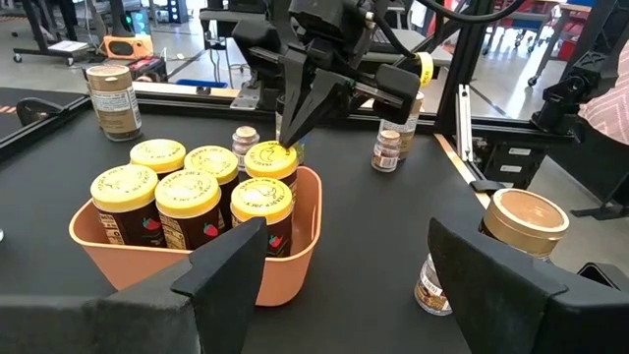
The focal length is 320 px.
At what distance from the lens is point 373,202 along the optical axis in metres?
0.447

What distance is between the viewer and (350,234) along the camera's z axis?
0.387m

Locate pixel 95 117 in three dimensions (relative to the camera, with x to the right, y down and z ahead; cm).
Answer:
(-41.7, -11.9, 59.5)

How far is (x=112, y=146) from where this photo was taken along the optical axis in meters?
0.515

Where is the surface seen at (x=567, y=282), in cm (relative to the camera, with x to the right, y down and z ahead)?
(4.9, 2.0, 6.2)

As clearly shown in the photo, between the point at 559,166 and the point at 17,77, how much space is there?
16.007 feet

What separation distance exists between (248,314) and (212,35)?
1088 millimetres

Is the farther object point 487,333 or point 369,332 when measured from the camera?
point 369,332

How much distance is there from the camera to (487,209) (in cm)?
28.1

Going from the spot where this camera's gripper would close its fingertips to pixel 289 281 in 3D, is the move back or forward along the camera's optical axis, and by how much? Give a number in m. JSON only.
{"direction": "forward", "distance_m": 0.158}

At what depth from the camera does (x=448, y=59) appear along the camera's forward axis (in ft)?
3.114

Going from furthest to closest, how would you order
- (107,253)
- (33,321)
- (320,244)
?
(320,244)
(107,253)
(33,321)

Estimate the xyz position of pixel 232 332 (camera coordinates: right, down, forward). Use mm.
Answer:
(-21, 38, 78)

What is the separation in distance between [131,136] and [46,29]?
14.843ft

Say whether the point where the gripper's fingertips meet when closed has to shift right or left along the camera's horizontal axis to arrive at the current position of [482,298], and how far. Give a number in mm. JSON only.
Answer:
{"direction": "right", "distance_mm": 30}

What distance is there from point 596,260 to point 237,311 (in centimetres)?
205.6

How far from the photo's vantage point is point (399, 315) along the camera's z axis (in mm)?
299

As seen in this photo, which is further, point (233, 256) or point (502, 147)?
point (502, 147)

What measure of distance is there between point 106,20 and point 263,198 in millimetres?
4707

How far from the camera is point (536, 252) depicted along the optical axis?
10.03 inches

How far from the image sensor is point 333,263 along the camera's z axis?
34.7 cm

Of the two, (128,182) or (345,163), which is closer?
(128,182)

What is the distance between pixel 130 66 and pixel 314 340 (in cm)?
274.0

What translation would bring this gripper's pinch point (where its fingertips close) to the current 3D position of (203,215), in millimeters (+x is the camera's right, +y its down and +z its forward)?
(-99, 9, 139)

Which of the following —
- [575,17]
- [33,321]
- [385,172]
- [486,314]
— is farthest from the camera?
[575,17]

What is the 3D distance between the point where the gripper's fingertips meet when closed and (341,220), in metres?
0.300

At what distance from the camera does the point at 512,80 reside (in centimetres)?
391.0
